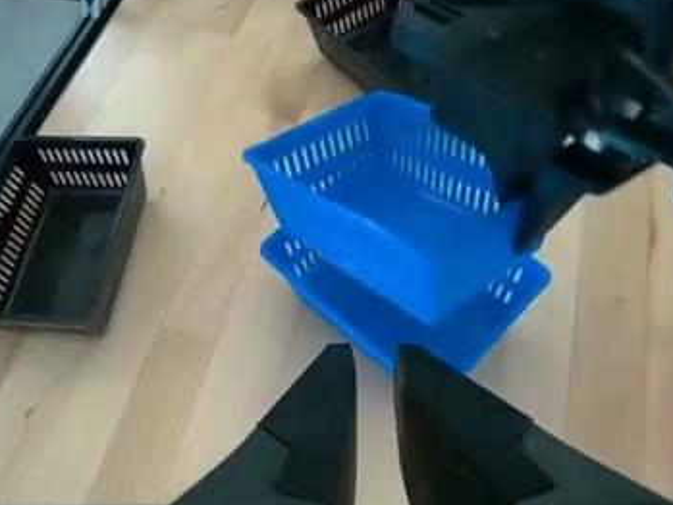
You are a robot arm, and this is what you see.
Prompt: What's nearer the camera in this picture, point 502,457 or point 83,486?
Response: point 502,457

Prompt: What's nearer the camera in this picture, point 506,95 or point 24,386?
Response: point 506,95

Prompt: What's nearer the camera in this picture, point 467,89 or point 313,423?
Response: point 313,423

Prompt: From the camera, how far is point 20,164? Use cm. Just the number.
Response: 48.9

Prompt: Kindly provide the distance between point 506,95 and point 313,423. Use cm. Just the number.
Response: 16.3

Prompt: Using depth, how far is point 467,89 from point 502,457? Use cm. Just the number.
Response: 17.5

Prompt: How far from point 24,386 is point 20,164? Use cm. Just the number.
Response: 17.7

